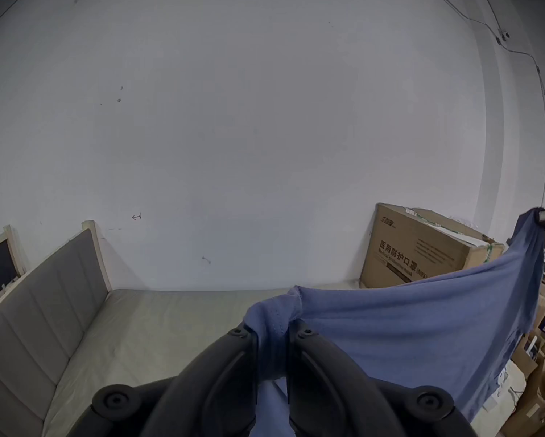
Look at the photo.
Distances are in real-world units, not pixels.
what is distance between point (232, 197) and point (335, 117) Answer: 617mm.
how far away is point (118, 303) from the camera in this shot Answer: 778mm.
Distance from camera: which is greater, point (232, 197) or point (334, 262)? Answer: Point (334, 262).
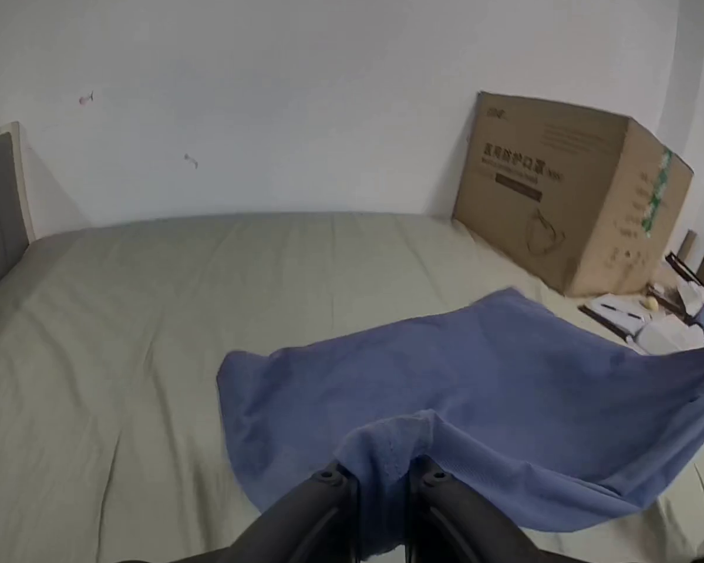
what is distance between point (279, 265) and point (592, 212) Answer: 747mm.
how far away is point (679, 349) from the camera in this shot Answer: 478mm.
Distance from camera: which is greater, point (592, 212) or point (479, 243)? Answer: Point (479, 243).
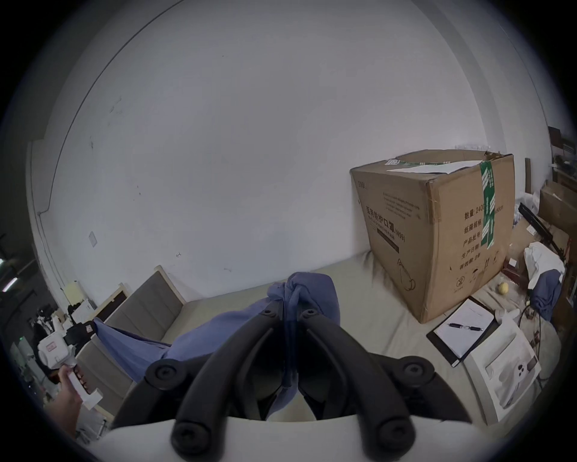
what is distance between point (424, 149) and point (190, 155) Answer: 1416mm.
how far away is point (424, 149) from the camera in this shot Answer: 740mm.
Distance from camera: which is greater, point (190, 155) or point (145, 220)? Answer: Point (145, 220).
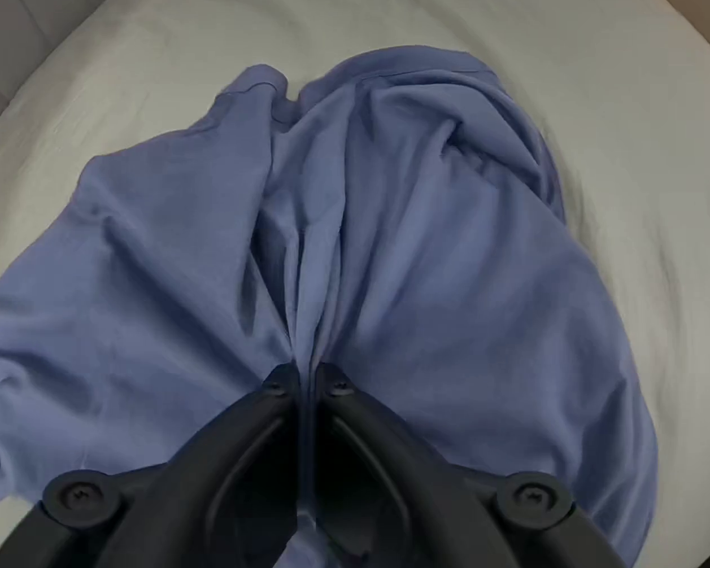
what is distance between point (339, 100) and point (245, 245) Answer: 91mm.
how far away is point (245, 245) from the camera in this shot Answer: 129mm.
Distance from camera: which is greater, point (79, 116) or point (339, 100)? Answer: Point (79, 116).
